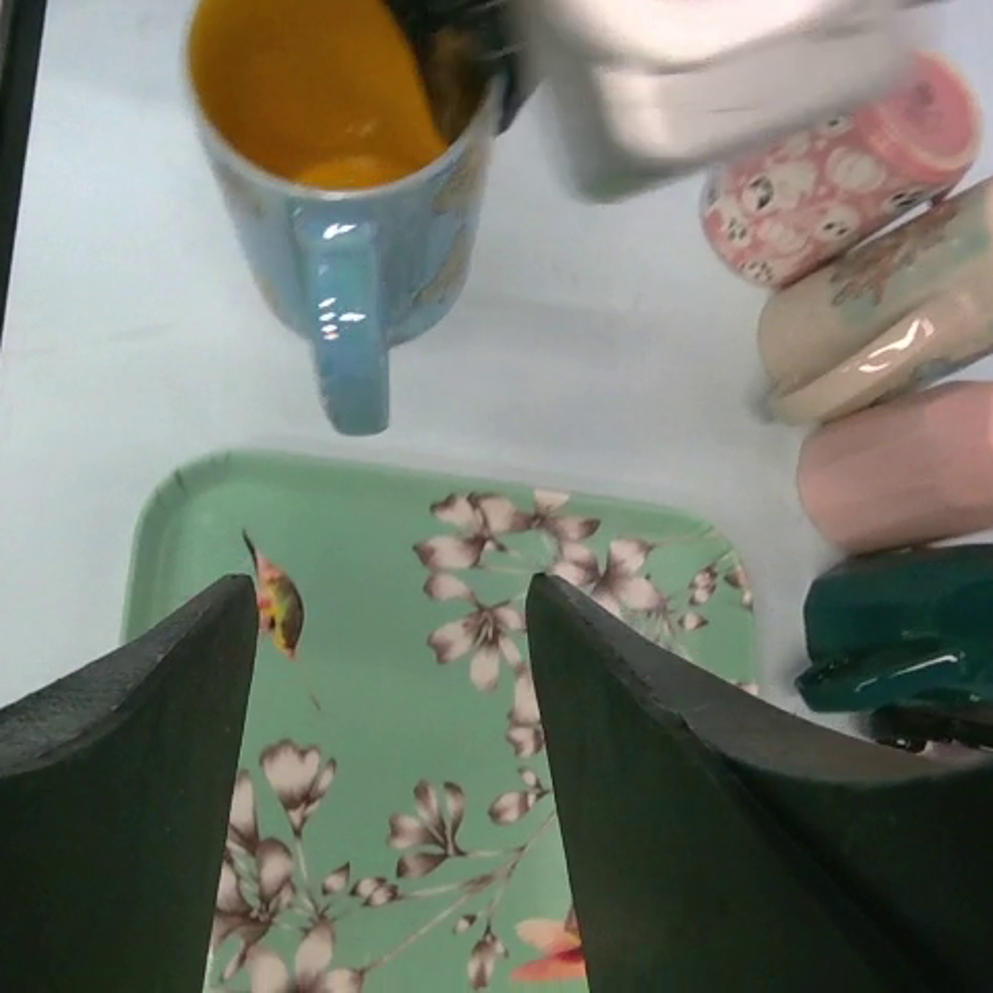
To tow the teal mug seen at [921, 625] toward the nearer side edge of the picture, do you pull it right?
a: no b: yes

b

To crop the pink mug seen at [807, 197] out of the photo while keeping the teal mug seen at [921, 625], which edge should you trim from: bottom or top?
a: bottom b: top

b

